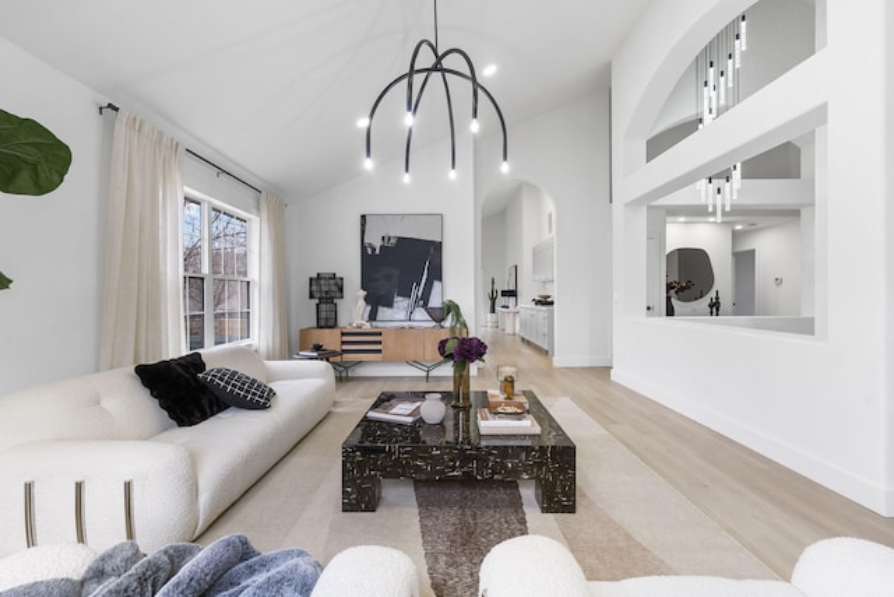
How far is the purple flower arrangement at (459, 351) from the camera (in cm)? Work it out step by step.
Edge pixels: (437, 350), (488, 349)
True span ≈ 30.4 cm
Apparent span = √((488 − 437)² + (350 − 349)²) = 51 px
Focal length ≈ 440 px
Depth = focal length × true span ÷ apparent span = 440 × 30.4 ÷ 51 = 262.3 cm
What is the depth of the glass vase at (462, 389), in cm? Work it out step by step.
Edge pixels: (465, 364), (465, 408)
True span ≈ 27.5 cm
Apparent span = 408 − 364 = 44 px
Depth = focal length × true span ÷ apparent span = 440 × 27.5 ÷ 44 = 275.0 cm
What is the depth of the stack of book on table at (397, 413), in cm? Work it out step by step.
Edge pixels: (366, 412), (420, 416)
True span ≈ 31.5 cm
Apparent span = √((420 − 366)² + (416 − 412)²) = 54 px
Depth = focal length × true span ÷ apparent span = 440 × 31.5 ÷ 54 = 256.7 cm
